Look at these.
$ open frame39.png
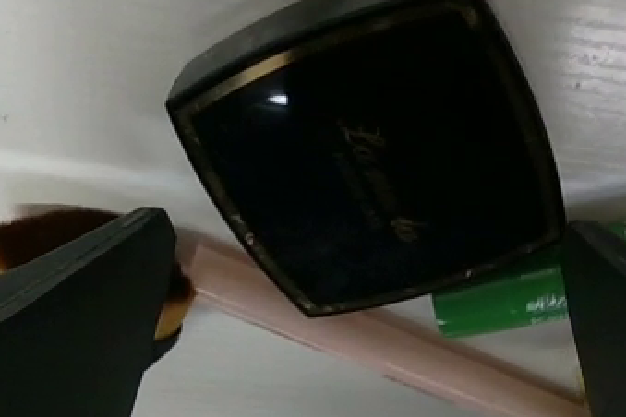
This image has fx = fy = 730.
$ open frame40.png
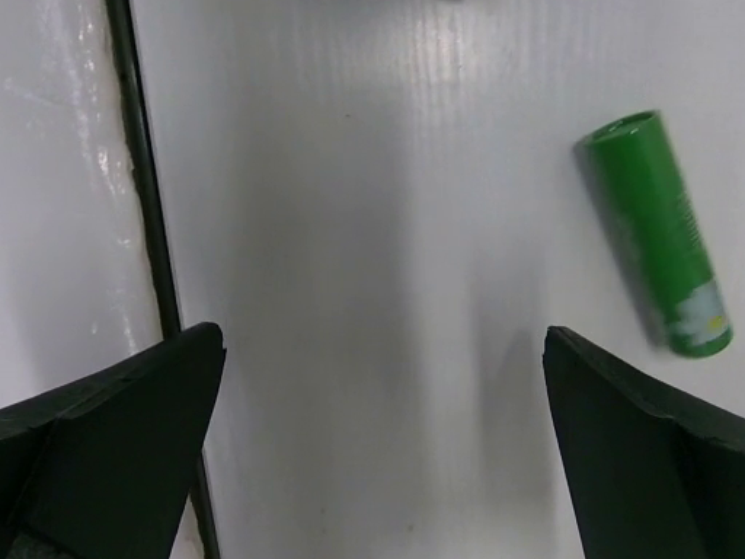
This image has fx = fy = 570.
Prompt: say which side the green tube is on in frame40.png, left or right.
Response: right

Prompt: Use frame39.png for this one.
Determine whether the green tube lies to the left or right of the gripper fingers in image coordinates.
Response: right

